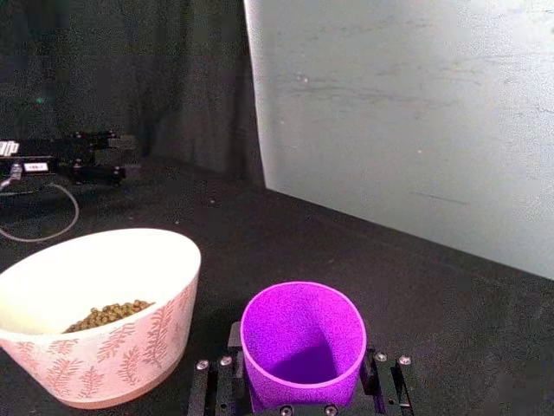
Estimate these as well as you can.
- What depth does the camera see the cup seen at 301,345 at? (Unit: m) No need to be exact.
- Roughly 0.17 meters.
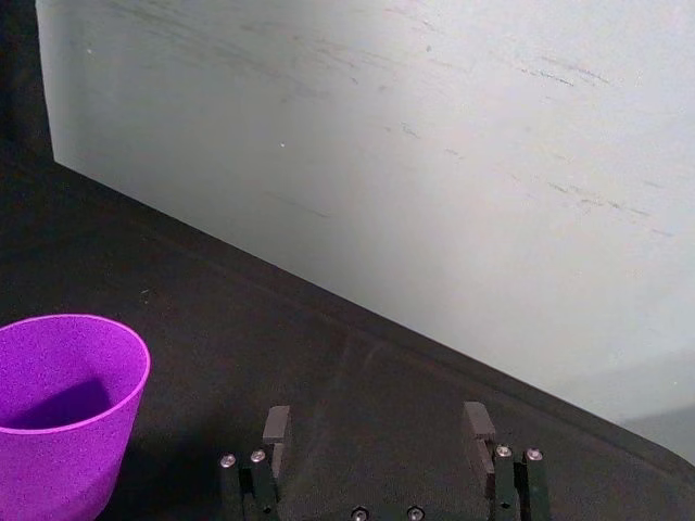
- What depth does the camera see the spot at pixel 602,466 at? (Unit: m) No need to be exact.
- Roughly 0.33 meters.
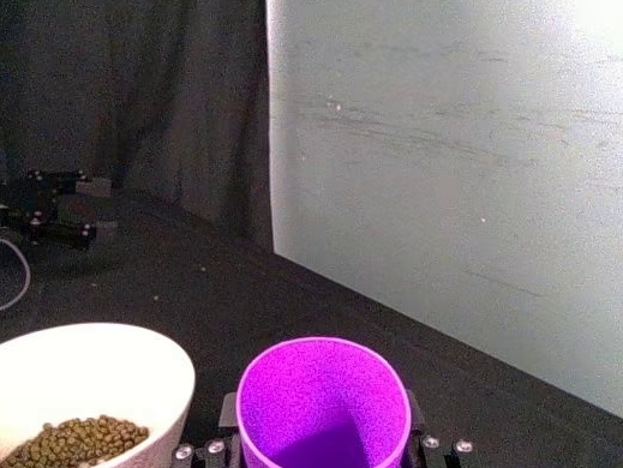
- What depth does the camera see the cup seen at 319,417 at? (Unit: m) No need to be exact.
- Roughly 0.17 meters.
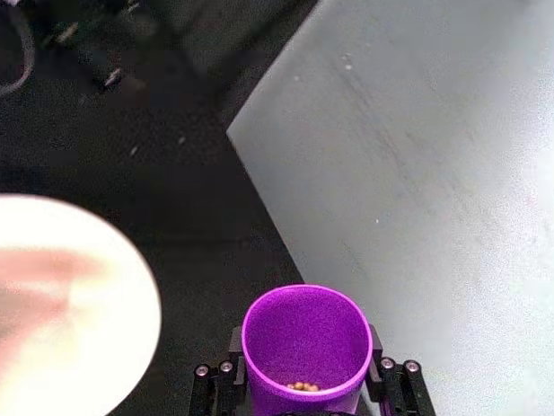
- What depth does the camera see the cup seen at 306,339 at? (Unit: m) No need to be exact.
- Roughly 0.17 meters.
